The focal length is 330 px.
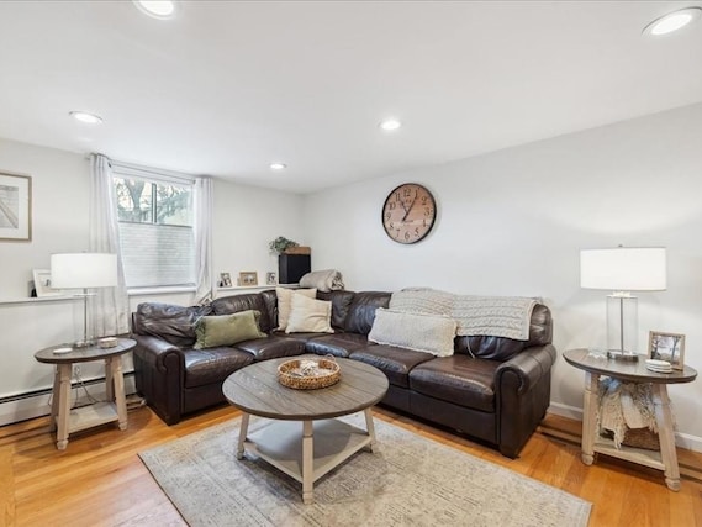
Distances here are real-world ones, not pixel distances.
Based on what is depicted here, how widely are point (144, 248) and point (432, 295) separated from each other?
9.95 feet

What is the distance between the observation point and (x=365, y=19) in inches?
55.2

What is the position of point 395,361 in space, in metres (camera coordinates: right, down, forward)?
(0.36, 0.80, 2.74)

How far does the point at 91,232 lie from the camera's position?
9.67ft

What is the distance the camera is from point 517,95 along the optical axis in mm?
2110

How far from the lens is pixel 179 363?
255cm

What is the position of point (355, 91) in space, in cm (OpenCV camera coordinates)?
(3, -104, 201)

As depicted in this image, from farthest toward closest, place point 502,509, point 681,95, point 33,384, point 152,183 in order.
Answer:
point 152,183 → point 33,384 → point 681,95 → point 502,509

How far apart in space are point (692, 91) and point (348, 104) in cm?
212

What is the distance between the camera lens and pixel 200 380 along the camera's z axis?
264 centimetres

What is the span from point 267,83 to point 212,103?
45cm

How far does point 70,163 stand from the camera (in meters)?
2.89

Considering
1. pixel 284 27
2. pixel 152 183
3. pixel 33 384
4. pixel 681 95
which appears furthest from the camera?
pixel 152 183

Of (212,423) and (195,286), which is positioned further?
(195,286)

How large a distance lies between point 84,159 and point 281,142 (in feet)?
6.26

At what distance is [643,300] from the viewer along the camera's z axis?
2505 millimetres

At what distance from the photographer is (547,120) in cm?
250

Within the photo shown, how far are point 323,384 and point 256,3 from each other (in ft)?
6.18

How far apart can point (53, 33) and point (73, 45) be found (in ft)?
0.25

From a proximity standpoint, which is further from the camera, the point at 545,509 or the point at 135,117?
the point at 135,117

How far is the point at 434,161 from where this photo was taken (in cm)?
343

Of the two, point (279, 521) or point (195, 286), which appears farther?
point (195, 286)

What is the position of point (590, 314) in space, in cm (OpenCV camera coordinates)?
(188, 40, 271)
